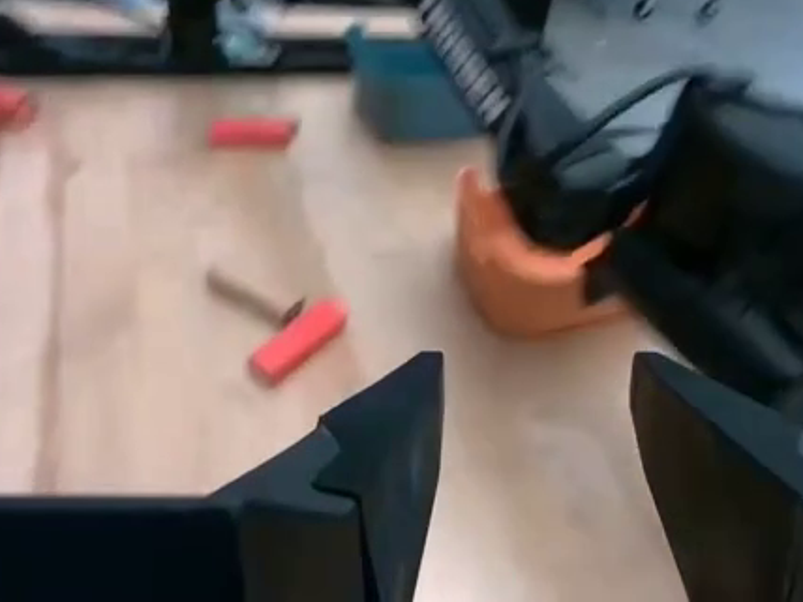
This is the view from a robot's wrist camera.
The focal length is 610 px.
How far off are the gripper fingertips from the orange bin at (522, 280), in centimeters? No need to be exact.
about 32 centimeters

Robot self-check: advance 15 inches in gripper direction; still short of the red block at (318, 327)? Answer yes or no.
no

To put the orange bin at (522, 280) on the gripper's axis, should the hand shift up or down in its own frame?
down

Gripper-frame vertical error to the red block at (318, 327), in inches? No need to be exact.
down 5 inches

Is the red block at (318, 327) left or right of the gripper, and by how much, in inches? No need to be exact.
left 5 inches

